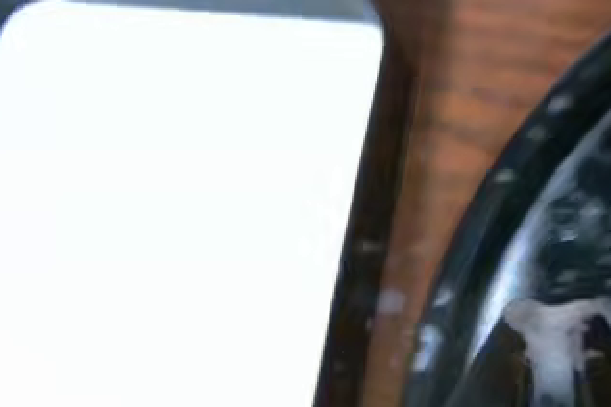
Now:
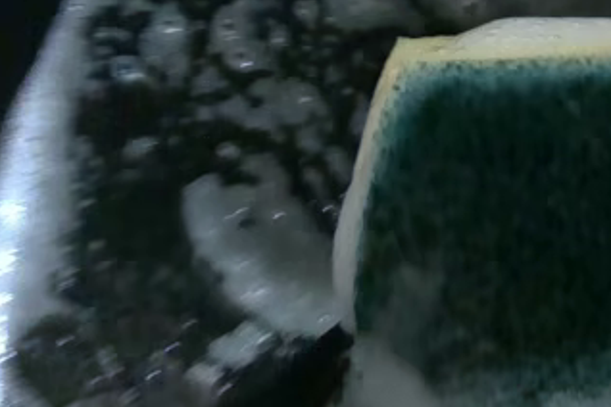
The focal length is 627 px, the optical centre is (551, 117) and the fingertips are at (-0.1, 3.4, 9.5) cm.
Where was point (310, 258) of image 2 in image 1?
out of view
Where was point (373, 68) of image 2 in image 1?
out of view
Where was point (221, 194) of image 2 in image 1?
[610, 307]
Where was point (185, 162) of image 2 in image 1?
[590, 286]
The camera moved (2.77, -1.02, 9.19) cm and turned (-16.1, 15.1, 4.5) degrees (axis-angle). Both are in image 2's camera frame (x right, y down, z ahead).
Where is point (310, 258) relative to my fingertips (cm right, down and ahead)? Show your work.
Same point in image 1: out of view, so can't triangulate
Depth ≈ 11.6 cm
Right of the camera = (x - centre x) * depth / focal length = (310 - 551) * 11.6 / 627 = -4.5 cm
Down from the camera = (y - centre y) * depth / focal length = (258 - 117) * 11.6 / 627 = 2.6 cm
From the fingertips = (right, down, depth) - fingertips = (-4.5, 2.6, 11.6) - (-0.1, 3.4, 9.5) = (-4.4, -0.8, 2.1) cm
Between the fingers? no
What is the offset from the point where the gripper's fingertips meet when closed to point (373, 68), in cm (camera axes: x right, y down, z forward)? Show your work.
Same point in image 1: out of view, so can't triangulate
Depth ≈ 11.4 cm
Right of the camera = (x - centre x) * depth / focal length = (373 - 551) * 11.4 / 627 = -3.2 cm
Down from the camera = (y - centre y) * depth / focal length = (68 - 117) * 11.4 / 627 = -0.9 cm
From the fingertips = (right, down, depth) - fingertips = (-3.2, -0.9, 11.4) - (-0.1, 3.4, 9.5) = (-3.1, -4.3, 1.9) cm
Between the fingers? no
